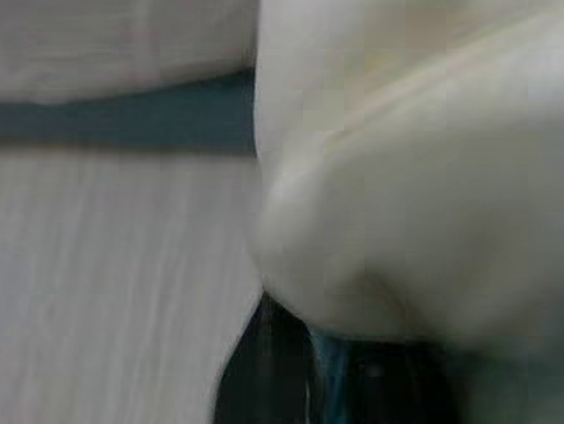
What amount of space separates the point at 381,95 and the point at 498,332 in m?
0.03

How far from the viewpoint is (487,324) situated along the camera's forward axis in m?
0.07

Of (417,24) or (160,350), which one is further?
(160,350)

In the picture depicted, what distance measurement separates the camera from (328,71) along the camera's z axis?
0.215 feet

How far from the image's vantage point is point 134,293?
56.0 centimetres

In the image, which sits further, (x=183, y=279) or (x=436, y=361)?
(x=183, y=279)

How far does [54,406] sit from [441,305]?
0.58 m

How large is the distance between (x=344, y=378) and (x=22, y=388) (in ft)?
1.92

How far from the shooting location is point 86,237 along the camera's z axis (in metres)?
0.59

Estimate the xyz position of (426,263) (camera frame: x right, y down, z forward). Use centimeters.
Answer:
(1.8, 0.6, 6.4)

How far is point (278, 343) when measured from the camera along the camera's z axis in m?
0.07

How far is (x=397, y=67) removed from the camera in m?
0.06

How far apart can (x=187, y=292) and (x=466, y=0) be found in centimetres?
51.2

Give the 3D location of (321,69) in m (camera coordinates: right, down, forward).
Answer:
(0.005, -0.018, 0.066)

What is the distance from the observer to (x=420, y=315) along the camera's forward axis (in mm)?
64

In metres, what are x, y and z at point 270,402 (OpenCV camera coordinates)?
(-0.002, 0.024, 0.066)

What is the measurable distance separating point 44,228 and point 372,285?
617mm

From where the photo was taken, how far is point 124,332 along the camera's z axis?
1.808ft

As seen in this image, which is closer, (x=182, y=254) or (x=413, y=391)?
(x=413, y=391)

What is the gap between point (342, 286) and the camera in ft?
0.21

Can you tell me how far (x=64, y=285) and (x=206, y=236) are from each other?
0.572 ft
